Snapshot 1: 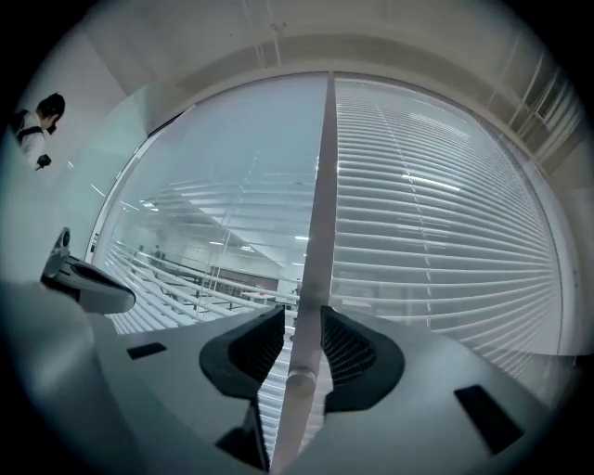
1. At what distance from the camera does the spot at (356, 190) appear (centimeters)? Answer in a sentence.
Its depth is about 17.9 centimetres.
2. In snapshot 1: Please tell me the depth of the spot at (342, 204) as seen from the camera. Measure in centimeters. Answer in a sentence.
That's 17.2 centimetres.
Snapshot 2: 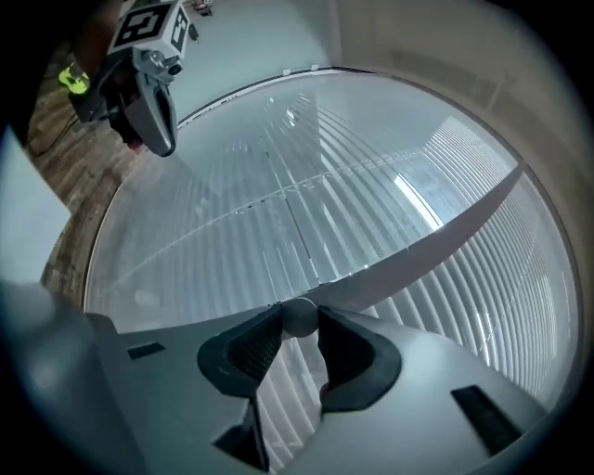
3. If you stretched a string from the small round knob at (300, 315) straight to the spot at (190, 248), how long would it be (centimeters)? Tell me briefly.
Straight line: 18.6 centimetres.
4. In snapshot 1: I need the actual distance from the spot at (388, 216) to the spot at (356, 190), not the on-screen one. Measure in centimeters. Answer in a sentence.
They're about 5.5 centimetres apart.
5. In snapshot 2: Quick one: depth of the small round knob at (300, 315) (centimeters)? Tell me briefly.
10.4 centimetres, roughly.
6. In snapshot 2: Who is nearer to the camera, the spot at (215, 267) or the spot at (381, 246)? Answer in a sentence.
I'd say the spot at (381, 246).
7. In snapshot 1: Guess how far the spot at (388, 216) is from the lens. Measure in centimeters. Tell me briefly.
Around 15.9 centimetres.
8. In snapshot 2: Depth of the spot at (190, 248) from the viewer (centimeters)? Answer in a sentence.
It's 18.1 centimetres away.
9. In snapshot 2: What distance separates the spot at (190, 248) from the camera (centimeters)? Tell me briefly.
About 18.1 centimetres from the camera.
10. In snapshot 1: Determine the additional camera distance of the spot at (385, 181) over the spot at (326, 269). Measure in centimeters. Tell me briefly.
3.6 centimetres more distance.
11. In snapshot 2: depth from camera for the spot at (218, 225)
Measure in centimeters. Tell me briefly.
19.0 centimetres or so.
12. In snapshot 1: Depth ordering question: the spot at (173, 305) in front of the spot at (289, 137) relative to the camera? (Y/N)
Y
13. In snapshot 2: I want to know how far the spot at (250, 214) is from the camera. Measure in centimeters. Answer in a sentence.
The depth is 18.7 centimetres.
